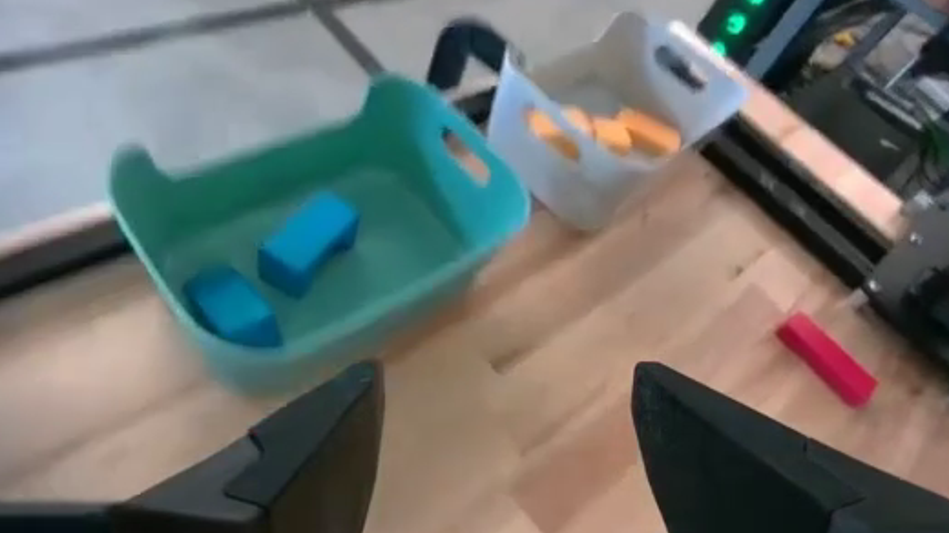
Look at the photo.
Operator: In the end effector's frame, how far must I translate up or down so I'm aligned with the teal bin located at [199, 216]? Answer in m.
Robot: 0.024 metres down
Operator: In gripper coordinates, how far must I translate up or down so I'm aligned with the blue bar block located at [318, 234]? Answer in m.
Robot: 0.033 metres down
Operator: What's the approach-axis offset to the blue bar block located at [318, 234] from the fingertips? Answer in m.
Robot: Around 0.240 metres
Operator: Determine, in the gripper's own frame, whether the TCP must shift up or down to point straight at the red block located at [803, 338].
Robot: Down
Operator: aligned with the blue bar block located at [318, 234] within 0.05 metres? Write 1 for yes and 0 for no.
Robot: 0
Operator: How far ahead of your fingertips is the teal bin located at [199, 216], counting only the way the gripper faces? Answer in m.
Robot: Around 0.247 metres
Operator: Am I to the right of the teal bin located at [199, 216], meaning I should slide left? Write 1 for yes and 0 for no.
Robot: 1
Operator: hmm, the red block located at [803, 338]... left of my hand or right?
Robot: Right
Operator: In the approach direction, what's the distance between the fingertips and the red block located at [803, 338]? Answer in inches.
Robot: Around 11.9 inches
